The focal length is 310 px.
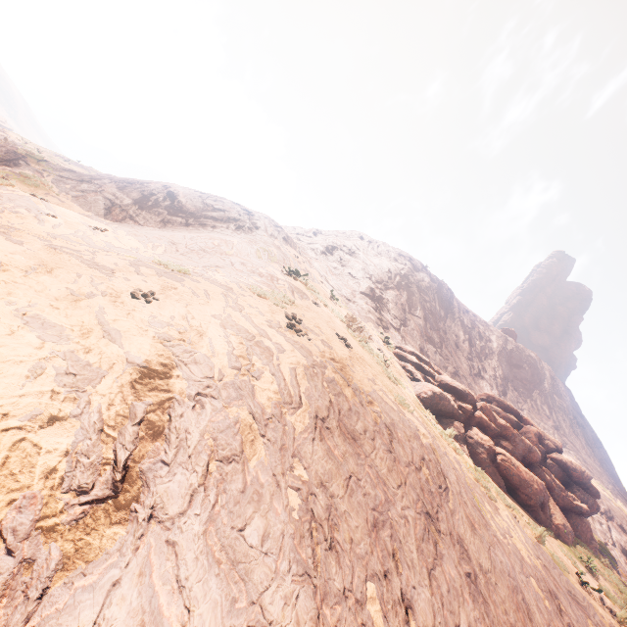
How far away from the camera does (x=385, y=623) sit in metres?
3.95

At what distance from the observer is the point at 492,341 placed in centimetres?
4738

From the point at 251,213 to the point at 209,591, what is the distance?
70.9 ft

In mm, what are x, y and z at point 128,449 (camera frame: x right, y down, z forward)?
(-1769, 1300, 3004)

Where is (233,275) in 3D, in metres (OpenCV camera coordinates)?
(-2.88, -1.36, 11.30)

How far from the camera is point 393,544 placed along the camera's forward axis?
494 centimetres

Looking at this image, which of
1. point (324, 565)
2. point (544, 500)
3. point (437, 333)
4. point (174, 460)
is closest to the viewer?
point (174, 460)

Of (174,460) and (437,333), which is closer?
(174,460)

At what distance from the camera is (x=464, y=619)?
16.6ft

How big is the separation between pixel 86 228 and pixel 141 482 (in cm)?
1061

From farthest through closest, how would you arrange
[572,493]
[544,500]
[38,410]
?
[572,493], [544,500], [38,410]

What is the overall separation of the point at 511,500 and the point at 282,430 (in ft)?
45.0

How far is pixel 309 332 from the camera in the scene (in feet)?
28.6

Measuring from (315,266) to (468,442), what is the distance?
16.6 m

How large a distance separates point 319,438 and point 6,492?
13.1 ft

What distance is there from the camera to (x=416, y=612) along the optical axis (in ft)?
14.6

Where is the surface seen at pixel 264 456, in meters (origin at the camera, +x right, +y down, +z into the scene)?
(-0.67, 1.93, 4.24)

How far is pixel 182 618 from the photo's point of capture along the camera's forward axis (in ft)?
8.27

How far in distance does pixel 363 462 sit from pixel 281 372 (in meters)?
2.23

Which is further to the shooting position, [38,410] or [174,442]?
[174,442]

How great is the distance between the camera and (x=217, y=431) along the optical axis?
393 cm

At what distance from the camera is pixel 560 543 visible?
13.3m
